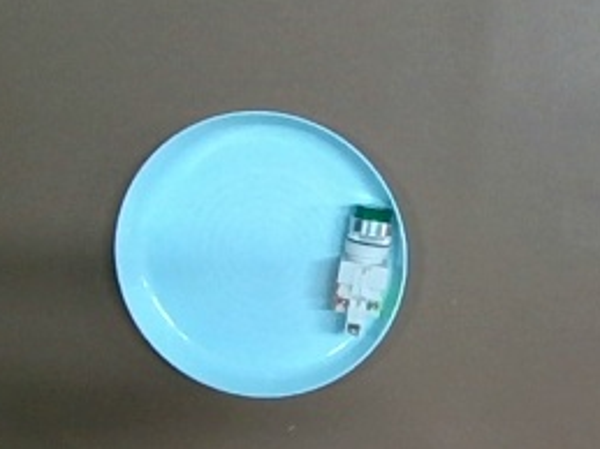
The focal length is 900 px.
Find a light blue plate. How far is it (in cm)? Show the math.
Location: (230, 227)
Edge pixels: (116, 254), (406, 254)
Size in the image = 406 - 116 = 290 px
Physical size ~ 18.5 cm
Distance = focal length * physical size / size in the image = 900 * 18.5 / 290 = 57.4 cm
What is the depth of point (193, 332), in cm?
59.2
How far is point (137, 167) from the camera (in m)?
0.573
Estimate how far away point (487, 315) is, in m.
0.598
